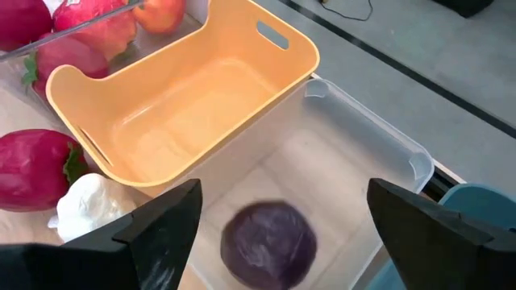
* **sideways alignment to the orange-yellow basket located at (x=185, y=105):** Left 9.8 centimetres
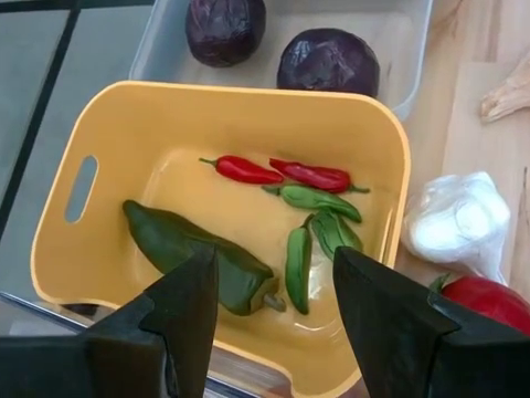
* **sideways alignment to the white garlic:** Right 9.5 centimetres
